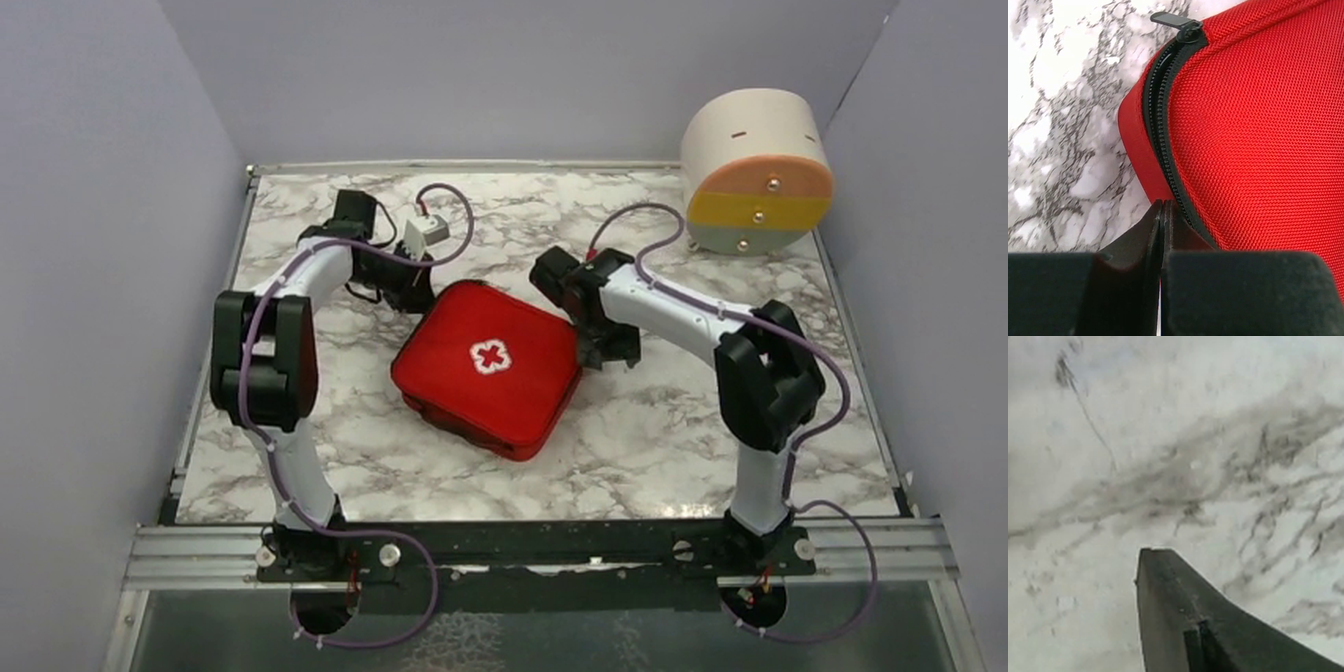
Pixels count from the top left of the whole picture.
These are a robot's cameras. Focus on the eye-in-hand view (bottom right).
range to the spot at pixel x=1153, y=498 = 22.4 cm
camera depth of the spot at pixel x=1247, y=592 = 27.2 cm
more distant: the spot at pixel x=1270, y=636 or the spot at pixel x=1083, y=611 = The spot at pixel x=1083, y=611
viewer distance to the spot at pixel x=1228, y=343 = 20.4 cm
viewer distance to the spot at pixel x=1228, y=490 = 23.7 cm
